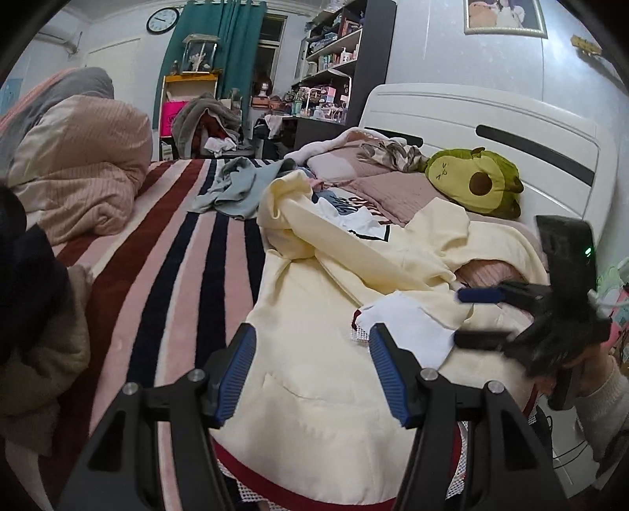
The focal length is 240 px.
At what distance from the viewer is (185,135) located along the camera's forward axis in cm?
152.8

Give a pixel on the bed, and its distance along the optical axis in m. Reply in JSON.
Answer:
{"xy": [165, 275], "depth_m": 0.299}

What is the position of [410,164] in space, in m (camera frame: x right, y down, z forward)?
(0.370, -0.386, 0.809)

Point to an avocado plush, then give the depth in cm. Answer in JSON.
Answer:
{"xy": [475, 181], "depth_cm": 61.7}

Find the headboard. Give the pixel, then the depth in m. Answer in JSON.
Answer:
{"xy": [491, 130], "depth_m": 0.640}

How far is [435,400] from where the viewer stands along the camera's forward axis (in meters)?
0.062

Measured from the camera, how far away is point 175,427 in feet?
0.160

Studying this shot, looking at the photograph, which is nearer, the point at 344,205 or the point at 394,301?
the point at 394,301

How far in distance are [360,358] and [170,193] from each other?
0.689 metres

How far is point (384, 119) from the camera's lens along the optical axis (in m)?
1.217

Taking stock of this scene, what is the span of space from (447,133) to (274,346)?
111.8 cm

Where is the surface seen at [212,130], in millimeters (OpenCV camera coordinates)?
(-822, -1103, 1622)

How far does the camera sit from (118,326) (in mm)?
200

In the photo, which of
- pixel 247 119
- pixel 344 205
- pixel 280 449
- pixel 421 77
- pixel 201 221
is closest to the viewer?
pixel 280 449

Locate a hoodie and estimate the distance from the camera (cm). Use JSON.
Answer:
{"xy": [314, 333], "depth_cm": 25.4}

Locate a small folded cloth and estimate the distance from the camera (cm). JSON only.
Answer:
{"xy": [405, 330], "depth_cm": 25.3}

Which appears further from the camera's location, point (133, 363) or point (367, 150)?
point (367, 150)

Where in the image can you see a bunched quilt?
[78, 173]

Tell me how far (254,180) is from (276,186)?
298 millimetres

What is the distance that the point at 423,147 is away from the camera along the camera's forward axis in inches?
38.51

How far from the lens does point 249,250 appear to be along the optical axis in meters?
0.403

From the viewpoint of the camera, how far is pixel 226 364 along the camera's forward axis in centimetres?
8.3

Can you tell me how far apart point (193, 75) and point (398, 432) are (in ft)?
10.011
